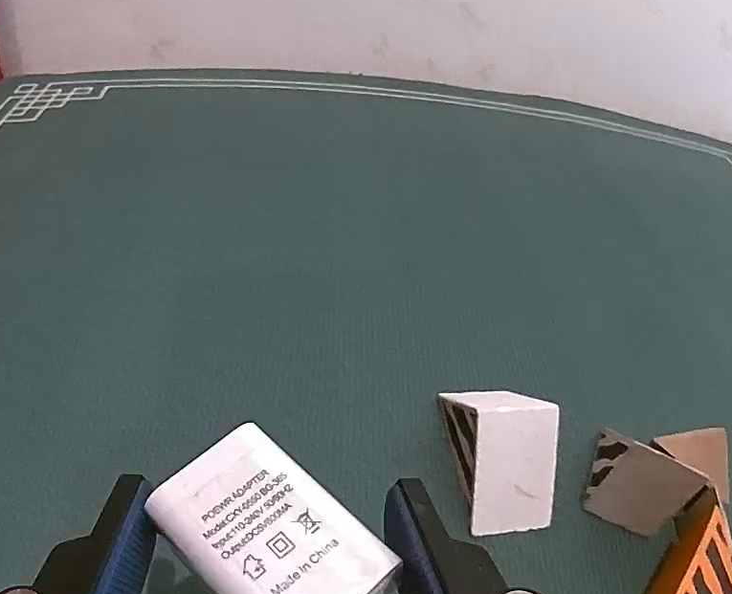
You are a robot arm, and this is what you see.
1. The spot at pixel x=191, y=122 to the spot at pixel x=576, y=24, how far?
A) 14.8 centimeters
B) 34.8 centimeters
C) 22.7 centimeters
B
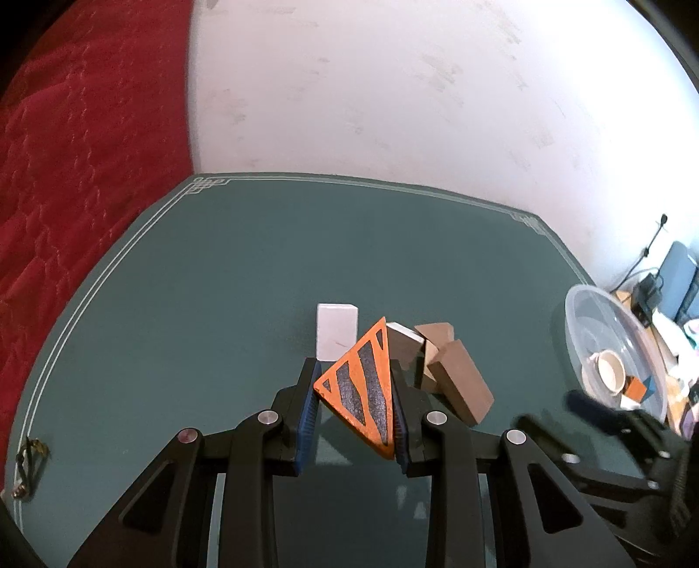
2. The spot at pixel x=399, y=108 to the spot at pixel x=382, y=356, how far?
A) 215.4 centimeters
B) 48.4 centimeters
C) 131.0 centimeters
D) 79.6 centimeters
B
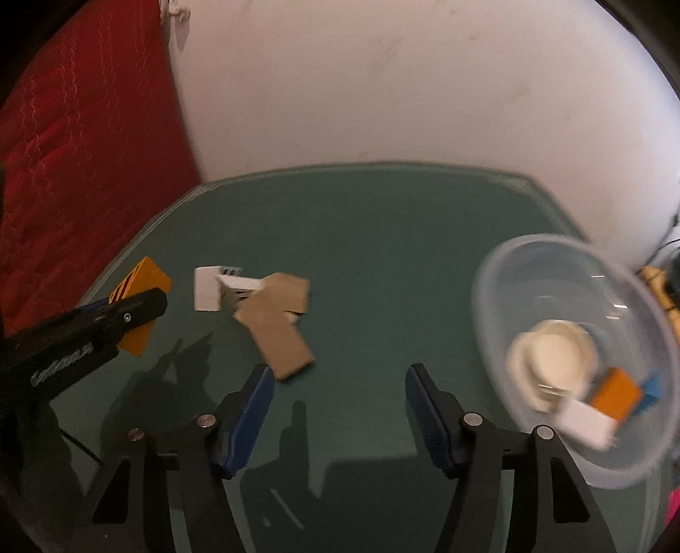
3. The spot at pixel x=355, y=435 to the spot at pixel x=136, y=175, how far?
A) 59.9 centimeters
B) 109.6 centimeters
A
